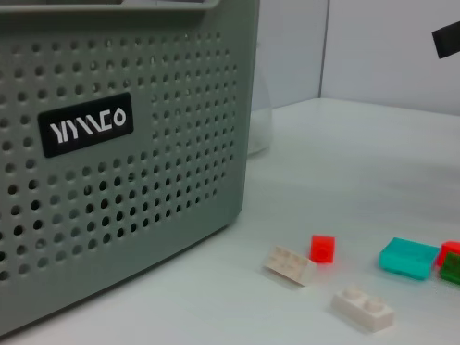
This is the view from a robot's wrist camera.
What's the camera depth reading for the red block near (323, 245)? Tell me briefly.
Roughly 37.8 centimeters.
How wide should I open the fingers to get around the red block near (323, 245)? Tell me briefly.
1.5 centimeters or so.
